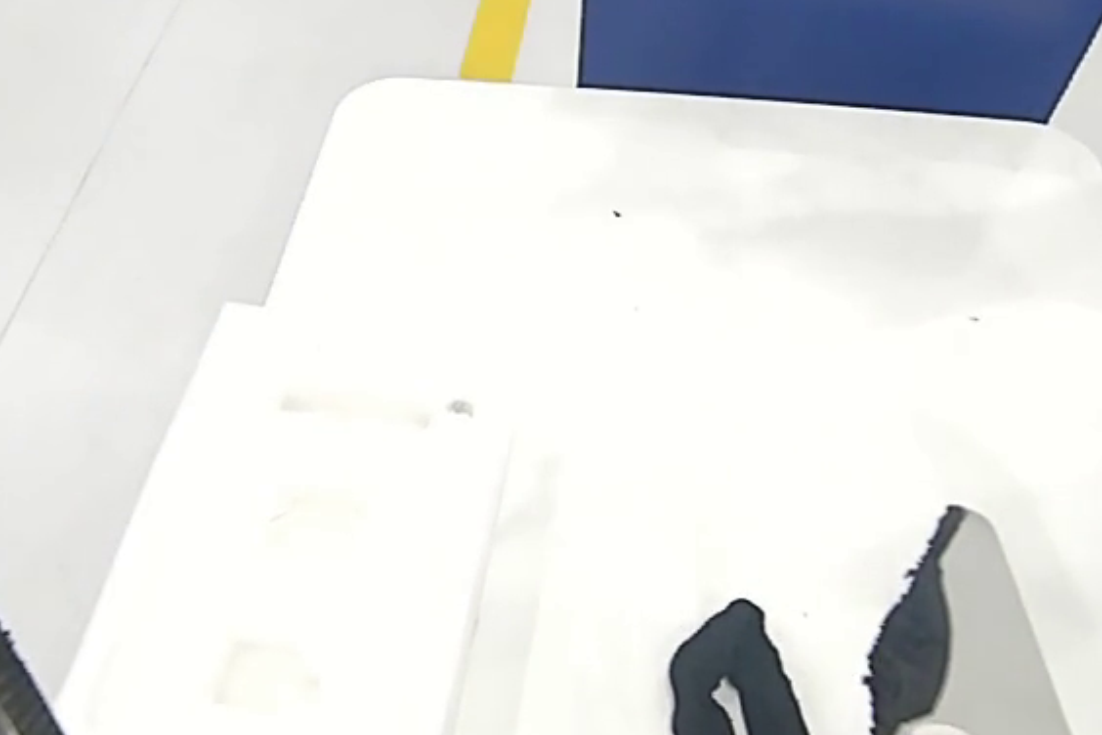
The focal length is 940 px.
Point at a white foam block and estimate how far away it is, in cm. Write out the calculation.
Pixel: (278, 636)
Opposite edges: (126, 535), (474, 609)
Span in pixels = sqrt((474 - 126)**2 + (609 - 535)**2) = 356 px
True span ~ 19.9 cm
Depth = focal length * true span / span in pixels = 940 * 19.9 / 356 = 52.5 cm
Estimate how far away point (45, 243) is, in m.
1.565
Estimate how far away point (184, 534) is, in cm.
52.5
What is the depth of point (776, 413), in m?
0.588
